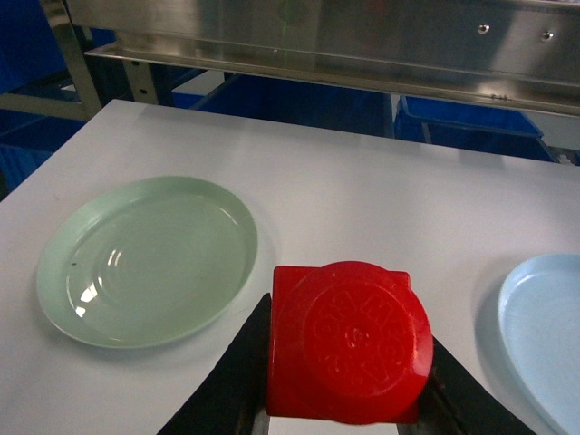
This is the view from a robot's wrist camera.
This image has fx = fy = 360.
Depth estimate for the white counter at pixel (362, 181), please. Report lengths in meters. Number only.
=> 0.42
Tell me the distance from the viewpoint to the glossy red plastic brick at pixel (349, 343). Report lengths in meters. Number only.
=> 0.07
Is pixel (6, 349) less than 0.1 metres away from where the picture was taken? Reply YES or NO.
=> NO
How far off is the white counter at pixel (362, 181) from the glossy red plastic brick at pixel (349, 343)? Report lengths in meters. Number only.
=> 0.37
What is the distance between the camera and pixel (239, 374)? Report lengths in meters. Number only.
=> 0.07
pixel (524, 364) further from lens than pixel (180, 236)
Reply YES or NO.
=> NO
